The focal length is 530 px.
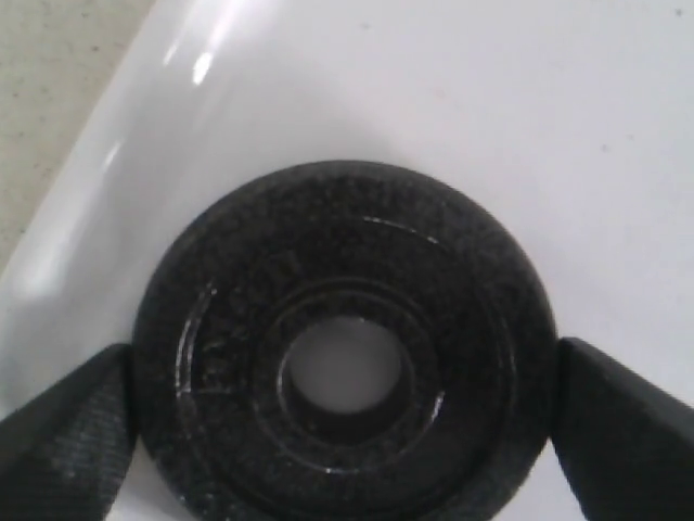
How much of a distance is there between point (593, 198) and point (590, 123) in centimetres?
1.6

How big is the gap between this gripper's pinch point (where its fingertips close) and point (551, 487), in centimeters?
5.6

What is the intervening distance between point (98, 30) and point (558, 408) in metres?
0.117

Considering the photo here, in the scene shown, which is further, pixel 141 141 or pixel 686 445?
pixel 141 141

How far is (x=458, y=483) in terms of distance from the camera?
108mm

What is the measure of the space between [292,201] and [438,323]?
38mm

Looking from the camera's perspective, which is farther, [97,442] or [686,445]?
[97,442]

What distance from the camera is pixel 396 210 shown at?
0.104 meters

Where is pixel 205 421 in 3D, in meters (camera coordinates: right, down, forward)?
(-0.028, 0.037, 0.108)

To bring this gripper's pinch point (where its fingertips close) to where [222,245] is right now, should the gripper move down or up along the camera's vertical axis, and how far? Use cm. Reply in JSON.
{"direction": "up", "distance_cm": 3.0}

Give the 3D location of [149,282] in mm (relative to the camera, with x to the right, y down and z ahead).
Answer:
(-40, 9, 108)

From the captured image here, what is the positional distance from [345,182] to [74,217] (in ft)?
0.176

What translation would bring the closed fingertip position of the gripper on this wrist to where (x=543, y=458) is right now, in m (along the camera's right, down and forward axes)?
(0.046, 0.019, 0.004)

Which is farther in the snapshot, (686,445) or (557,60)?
(557,60)

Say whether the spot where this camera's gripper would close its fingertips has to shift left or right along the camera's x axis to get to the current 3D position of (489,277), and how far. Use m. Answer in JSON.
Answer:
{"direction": "right", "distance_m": 0.029}

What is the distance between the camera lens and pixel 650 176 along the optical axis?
11.4cm

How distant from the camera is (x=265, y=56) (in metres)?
0.104

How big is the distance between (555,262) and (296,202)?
5.7 centimetres

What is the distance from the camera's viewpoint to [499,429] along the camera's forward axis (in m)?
0.109

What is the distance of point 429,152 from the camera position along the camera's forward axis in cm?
11.0

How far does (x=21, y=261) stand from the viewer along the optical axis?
10.6 cm

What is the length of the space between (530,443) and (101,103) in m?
0.107

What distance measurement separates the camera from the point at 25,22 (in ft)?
0.324

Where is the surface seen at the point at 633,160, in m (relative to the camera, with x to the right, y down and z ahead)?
(0.061, -0.016, 0.114)

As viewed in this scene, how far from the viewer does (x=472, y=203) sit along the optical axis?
10.7 cm
